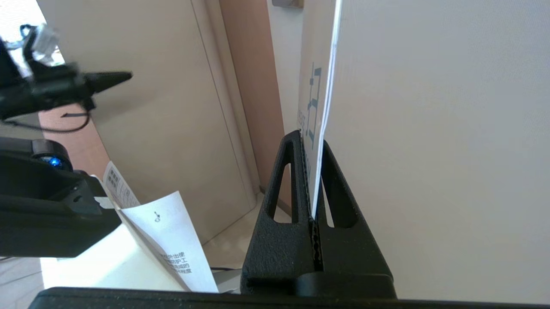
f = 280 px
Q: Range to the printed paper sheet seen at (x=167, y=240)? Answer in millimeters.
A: 262 mm
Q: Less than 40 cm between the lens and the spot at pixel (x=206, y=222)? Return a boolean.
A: false
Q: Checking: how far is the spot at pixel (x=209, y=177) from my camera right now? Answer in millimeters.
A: 905 mm
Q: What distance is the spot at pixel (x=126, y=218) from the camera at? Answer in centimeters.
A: 25.4 cm
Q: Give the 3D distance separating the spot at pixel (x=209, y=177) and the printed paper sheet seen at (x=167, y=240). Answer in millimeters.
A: 652 mm
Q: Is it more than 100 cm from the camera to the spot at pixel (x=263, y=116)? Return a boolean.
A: false
